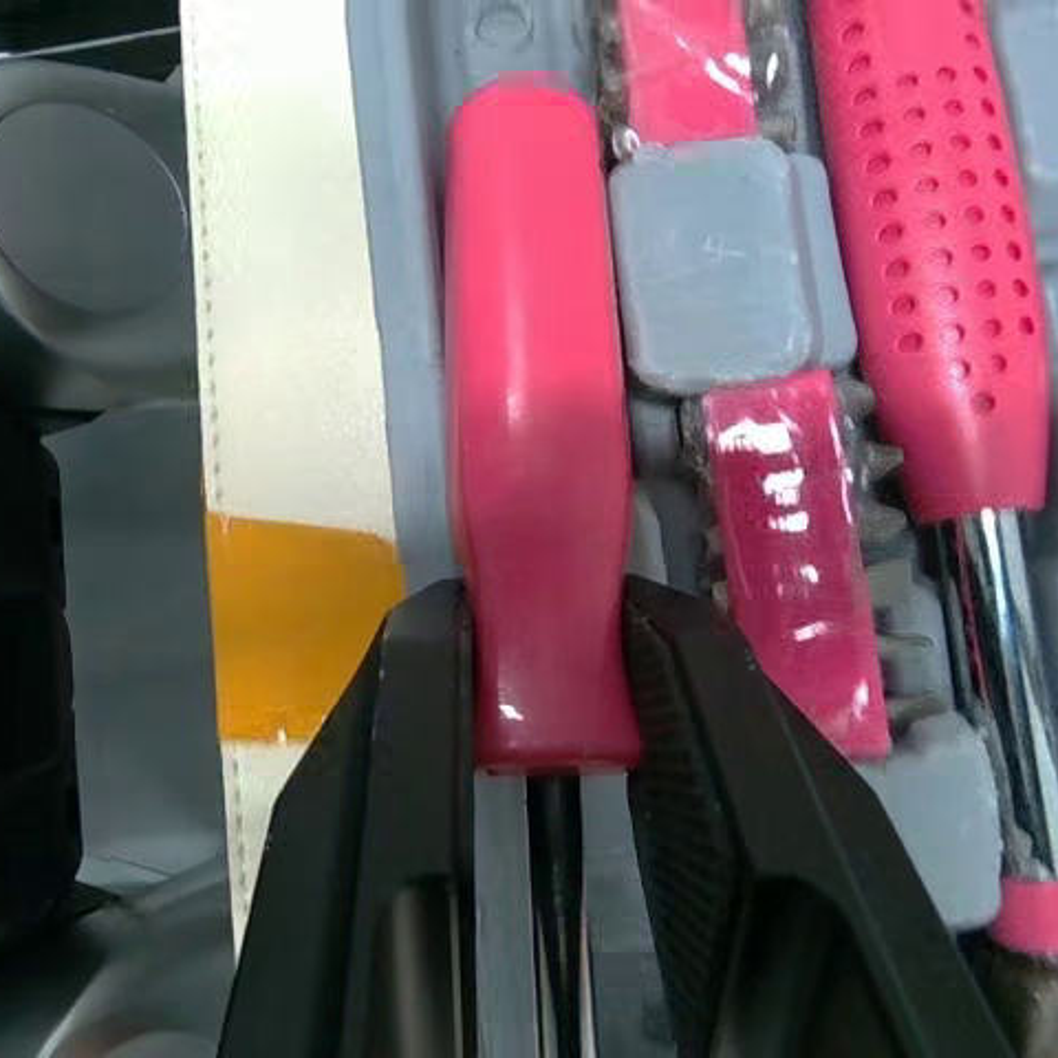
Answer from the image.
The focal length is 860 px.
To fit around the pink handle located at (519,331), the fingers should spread 2.0 cm.
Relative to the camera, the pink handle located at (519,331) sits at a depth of 9.5 cm.
